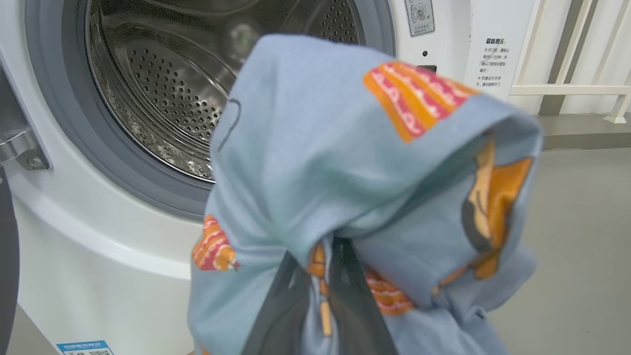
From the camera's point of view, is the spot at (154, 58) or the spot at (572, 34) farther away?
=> spot at (572, 34)
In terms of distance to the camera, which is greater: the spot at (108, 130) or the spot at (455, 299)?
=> spot at (108, 130)
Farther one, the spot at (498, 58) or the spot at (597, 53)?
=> spot at (597, 53)
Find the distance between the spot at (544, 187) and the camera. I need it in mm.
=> 985
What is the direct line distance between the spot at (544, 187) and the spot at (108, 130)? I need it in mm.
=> 1143
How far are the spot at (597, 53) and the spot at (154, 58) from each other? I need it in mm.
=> 1603
